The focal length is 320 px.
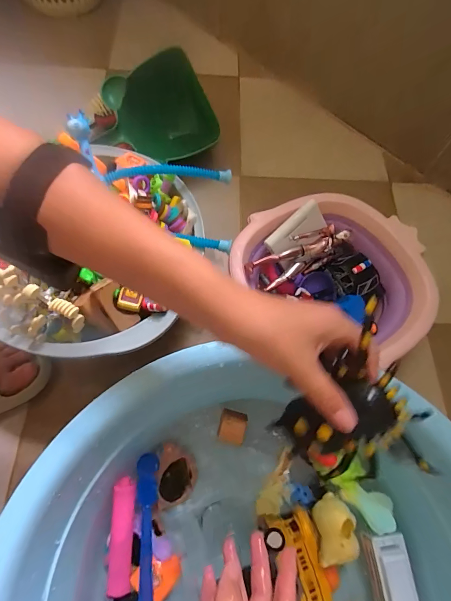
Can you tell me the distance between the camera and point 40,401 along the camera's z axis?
0.450 metres

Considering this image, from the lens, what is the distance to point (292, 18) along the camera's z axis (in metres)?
0.853

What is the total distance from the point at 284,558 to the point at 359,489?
13.8 centimetres

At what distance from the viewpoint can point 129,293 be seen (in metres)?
0.385

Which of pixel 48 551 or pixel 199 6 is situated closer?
pixel 48 551

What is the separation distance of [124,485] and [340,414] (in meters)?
0.259

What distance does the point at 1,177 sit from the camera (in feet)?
0.670

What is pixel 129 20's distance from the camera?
0.894 meters

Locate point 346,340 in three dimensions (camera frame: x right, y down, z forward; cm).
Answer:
(8.7, 2.9, 23.3)

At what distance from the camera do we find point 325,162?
66.4 centimetres

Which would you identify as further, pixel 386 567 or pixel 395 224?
pixel 395 224

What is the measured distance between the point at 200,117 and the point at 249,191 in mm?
163

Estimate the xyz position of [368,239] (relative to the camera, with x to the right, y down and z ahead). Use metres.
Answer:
(0.223, -0.095, 0.504)

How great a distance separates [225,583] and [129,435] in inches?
5.99

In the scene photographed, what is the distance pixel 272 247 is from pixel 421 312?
22.3 centimetres

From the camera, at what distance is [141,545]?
0.335 m

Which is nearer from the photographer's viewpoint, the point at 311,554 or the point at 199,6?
the point at 311,554

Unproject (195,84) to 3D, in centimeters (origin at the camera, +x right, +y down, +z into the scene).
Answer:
(-5.3, -37.5, 56.1)

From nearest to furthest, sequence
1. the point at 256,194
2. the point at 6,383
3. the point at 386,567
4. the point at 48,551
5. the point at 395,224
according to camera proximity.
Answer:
the point at 48,551 < the point at 386,567 < the point at 6,383 < the point at 395,224 < the point at 256,194

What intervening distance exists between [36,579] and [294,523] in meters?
0.258

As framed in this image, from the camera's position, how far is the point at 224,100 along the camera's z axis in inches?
30.80

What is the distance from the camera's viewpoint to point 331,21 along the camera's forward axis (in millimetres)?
857

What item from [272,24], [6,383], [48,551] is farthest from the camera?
[272,24]
